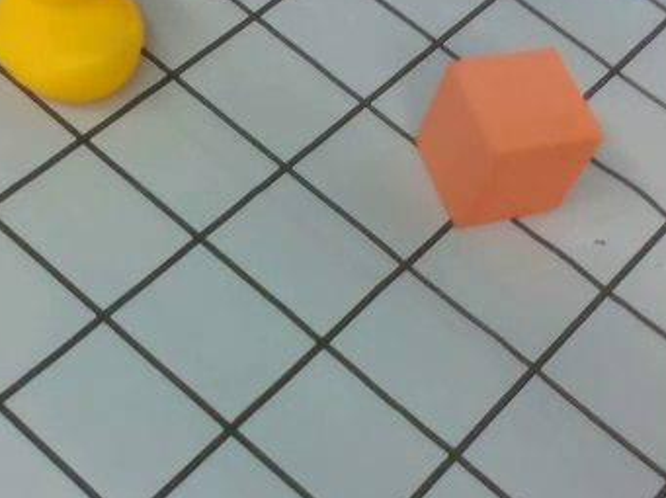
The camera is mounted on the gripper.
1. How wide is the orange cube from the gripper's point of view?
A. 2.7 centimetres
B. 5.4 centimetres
B. 5.4 centimetres
